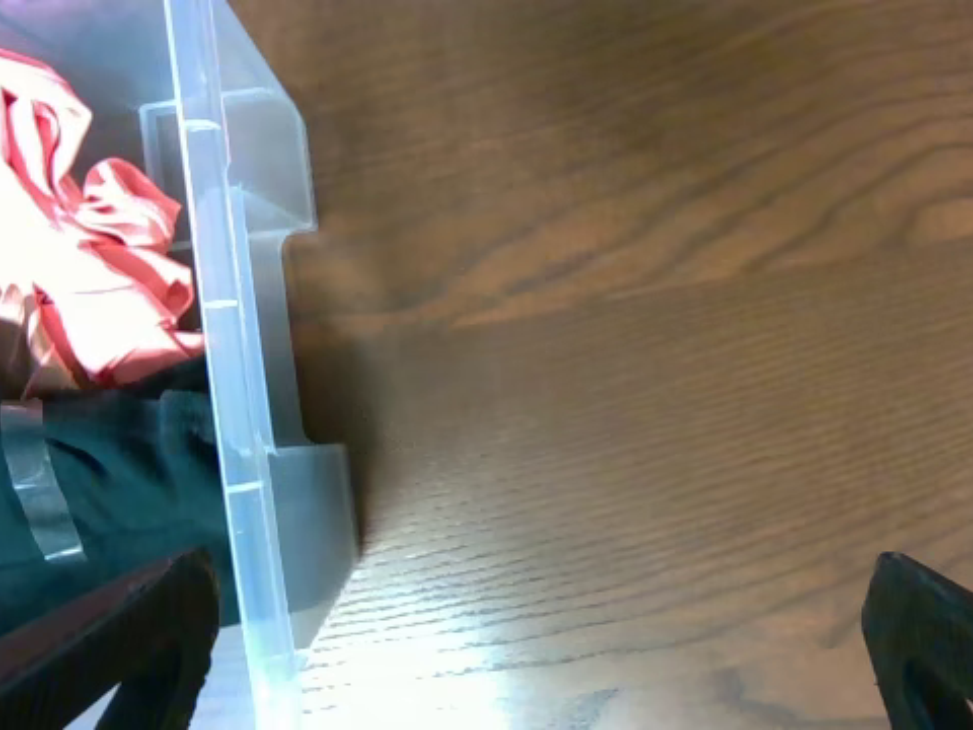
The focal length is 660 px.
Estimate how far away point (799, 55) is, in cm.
31.3
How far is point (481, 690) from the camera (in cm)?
31.1
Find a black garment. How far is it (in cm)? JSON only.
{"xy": [128, 436], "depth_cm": 23.4}
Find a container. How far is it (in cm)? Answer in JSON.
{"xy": [142, 69], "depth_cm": 30.9}
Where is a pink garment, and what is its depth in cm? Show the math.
Location: (7, 232)
Edge pixels: (49, 69), (49, 386)
Size in the image = 386 - 69 = 317 px
True size ≈ 12.6 cm
Distance from the camera = focal length · true size / size in the image = 660 · 12.6 / 317 = 26.2 cm
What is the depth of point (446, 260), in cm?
31.6
